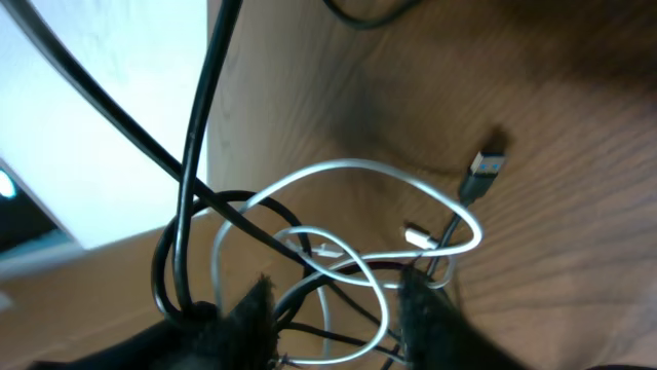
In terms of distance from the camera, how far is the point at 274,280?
0.596 meters

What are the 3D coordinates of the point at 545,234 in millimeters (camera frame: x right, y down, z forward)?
(103, 24, 155)

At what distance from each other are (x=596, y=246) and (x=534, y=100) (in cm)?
6.7

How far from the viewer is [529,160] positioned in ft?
0.499

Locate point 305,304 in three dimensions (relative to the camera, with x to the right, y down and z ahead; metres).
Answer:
(-0.029, 0.176, 0.485)

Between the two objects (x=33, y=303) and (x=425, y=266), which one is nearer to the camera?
(x=425, y=266)

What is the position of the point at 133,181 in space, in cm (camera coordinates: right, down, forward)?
(-45.0, -0.5, 77.8)

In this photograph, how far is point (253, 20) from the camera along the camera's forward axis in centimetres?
37.0

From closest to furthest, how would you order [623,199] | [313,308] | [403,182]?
1. [623,199]
2. [403,182]
3. [313,308]

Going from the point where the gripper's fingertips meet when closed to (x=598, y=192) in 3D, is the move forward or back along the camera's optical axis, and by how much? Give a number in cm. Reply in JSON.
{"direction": "forward", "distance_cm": 3.7}

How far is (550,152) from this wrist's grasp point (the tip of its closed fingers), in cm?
12.0

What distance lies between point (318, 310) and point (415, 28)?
369 mm

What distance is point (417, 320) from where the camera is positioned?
7.3 centimetres

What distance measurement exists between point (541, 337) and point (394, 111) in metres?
0.151

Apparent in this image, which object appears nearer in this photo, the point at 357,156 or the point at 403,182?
the point at 403,182

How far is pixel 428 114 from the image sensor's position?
19.6cm

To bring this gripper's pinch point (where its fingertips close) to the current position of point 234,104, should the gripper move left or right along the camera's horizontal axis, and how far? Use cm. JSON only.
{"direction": "left", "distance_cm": 14.1}

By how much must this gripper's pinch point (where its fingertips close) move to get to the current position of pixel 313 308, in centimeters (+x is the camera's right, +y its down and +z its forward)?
(-1.6, 13.8, 36.4)

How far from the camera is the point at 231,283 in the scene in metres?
1.014

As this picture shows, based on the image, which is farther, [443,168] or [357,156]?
[357,156]

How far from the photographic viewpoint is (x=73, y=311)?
861mm

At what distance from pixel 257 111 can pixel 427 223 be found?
29.6 cm

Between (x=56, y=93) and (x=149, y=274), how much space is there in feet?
2.001

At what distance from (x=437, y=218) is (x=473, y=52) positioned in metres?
0.100

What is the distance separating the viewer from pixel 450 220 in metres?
0.203

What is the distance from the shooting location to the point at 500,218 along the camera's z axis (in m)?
0.173

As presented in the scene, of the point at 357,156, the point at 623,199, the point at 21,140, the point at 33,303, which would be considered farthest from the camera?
the point at 33,303
